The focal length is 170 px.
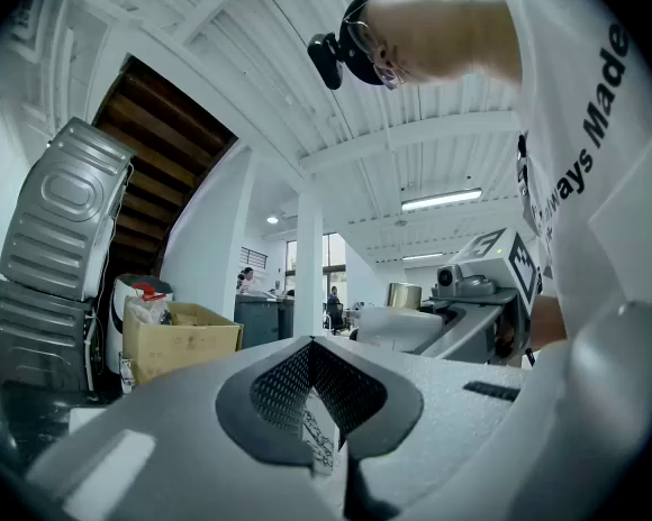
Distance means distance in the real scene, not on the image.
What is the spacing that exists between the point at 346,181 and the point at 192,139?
76.85 inches

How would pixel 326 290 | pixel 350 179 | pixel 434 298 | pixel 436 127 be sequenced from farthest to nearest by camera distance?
pixel 326 290, pixel 350 179, pixel 436 127, pixel 434 298

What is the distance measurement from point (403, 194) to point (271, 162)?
206.5 centimetres

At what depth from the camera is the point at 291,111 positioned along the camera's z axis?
4.170 ft

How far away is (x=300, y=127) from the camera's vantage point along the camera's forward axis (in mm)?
1450

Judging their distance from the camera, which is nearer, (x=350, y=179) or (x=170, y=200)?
(x=170, y=200)

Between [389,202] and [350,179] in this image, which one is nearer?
[350,179]

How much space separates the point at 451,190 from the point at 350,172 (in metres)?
1.750

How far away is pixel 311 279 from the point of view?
1773mm

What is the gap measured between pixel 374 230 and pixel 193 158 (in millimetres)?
3451

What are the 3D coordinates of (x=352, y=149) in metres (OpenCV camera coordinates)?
(0.285, -1.148, 1.568)

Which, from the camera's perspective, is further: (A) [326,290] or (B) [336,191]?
(A) [326,290]

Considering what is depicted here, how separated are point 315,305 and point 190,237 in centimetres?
154.5

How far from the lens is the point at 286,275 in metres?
5.441

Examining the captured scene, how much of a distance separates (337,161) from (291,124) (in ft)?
2.023

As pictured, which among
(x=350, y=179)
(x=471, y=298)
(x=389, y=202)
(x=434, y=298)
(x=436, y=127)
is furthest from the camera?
(x=389, y=202)

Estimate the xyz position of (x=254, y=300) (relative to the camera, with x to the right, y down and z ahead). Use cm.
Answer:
(-61.8, 35.1, 138.1)

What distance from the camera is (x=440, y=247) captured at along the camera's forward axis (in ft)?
14.477

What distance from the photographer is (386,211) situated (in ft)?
10.098

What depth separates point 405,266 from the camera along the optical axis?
5.578 meters

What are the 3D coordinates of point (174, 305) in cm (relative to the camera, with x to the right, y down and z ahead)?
(-105.9, 32.8, 92.2)

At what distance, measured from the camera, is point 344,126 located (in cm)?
144.0

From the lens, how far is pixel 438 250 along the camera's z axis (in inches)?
174.14
